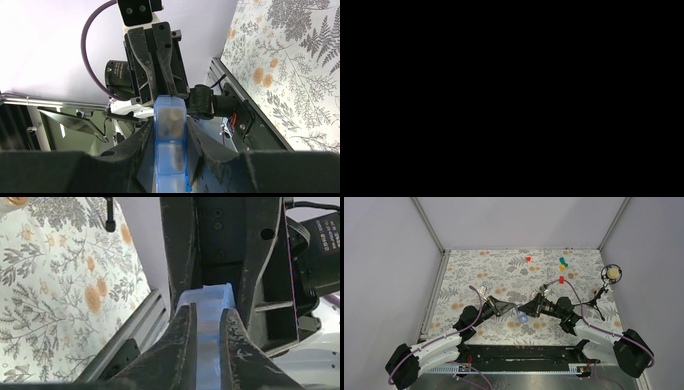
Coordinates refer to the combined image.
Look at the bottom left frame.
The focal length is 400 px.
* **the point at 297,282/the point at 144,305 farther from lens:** point at 144,305
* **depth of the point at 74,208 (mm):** 592
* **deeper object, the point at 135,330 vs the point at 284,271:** point at 135,330
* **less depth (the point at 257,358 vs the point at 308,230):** point at 257,358
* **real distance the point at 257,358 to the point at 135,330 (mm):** 598
